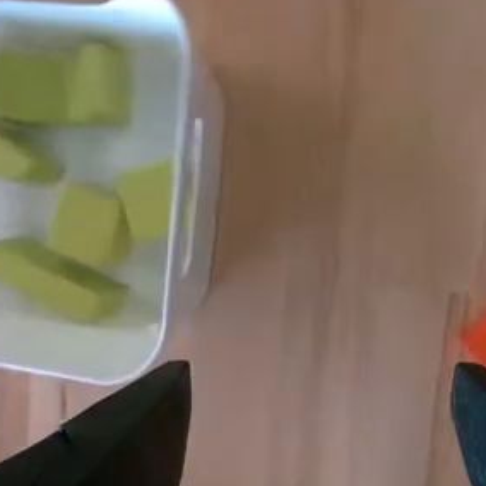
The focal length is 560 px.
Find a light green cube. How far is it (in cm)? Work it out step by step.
Position in the image: (100, 94)
Edges: (100, 41), (100, 122)
Apparent size = 122 - 41 = 81 px
True size: about 3.3 cm
Depth = focal length * true size / apparent size = 560 * 3.3 / 81 = 22.8 cm
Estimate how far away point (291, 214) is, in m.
0.264
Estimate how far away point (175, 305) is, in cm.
20.4
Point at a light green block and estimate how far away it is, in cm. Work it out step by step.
Position in the image: (59, 283)
Edges: (40, 303), (64, 258)
Apparent size = sqrt((64 - 40)^2 + (303 - 258)^2) = 51 px
True size: about 2.3 cm
Depth = focal length * true size / apparent size = 560 * 2.3 / 51 = 25.3 cm
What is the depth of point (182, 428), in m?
0.098
